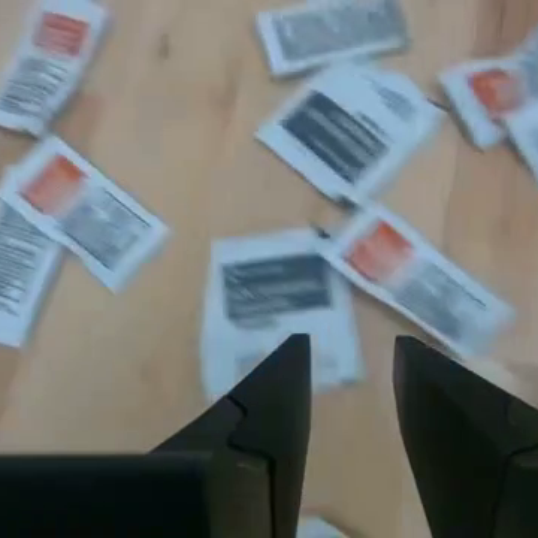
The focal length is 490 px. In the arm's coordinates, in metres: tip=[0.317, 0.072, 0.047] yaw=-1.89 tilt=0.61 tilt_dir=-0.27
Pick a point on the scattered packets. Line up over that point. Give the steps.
Scattered packets: at (278, 305)
Where the gripper would land: (344, 368)
Offset right in the image ≈ -0.023 m
Offset up in the image ≈ 0.022 m
Image right, in the arm's axes = (cos(yaw), sin(yaw)) = (cos(-1.89), sin(-1.89)) = (-0.314, -0.949)
Image up, in the arm's axes = (-sin(yaw), cos(yaw)) = (0.949, -0.314)
Move = offset right * image right + offset up * image up = -0.023 * (-0.314, -0.949) + 0.022 * (0.949, -0.314) = (0.028, 0.015) m
New position = tip + move = (0.317, 0.072) + (0.028, 0.015) = (0.345, 0.087) m
Length of the move = sqrt(0.028^2 + 0.015^2) = 0.032 m
Lined up before moving (within 0.02 m)? 0.032 >= 0.02, so no
